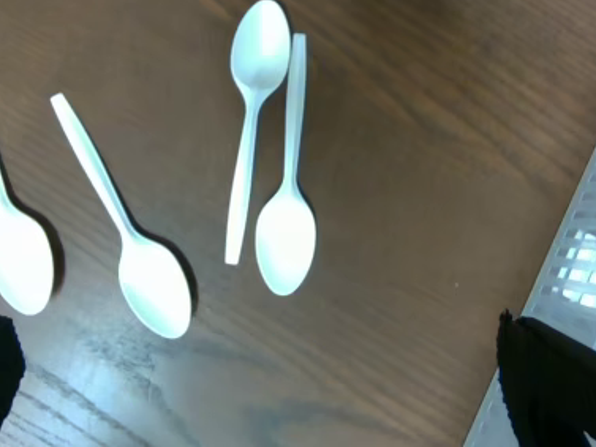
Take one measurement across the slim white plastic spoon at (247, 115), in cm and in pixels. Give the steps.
Real size ~ 14.1 cm
Edge pixels: (227, 217), (271, 0)
Size in the image = sqrt((271 - 227)**2 + (217 - 0)**2) = 221 px
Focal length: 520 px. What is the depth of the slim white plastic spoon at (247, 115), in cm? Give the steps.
Distance from the camera = focal length * real size / size in the image = 520 * 14.1 / 221 = 33.2 cm
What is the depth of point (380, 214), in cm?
33.6
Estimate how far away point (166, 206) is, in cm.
32.6
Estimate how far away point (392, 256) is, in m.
0.334
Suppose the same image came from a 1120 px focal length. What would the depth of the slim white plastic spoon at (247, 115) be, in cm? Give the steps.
Distance from the camera = focal length * real size / size in the image = 1120 * 14.1 / 221 = 71.5 cm
